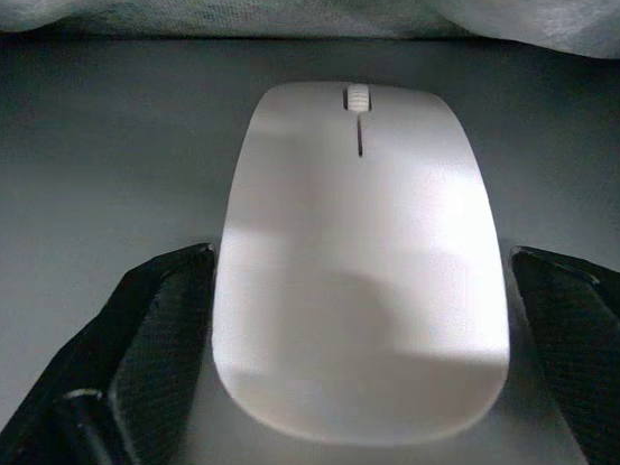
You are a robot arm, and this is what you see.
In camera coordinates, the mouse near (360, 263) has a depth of 0.09 meters.
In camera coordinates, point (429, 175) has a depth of 0.10 meters.
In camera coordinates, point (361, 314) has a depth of 0.08 meters.
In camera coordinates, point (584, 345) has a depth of 0.07 meters.
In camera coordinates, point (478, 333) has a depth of 0.08 meters.
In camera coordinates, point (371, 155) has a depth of 0.10 meters.
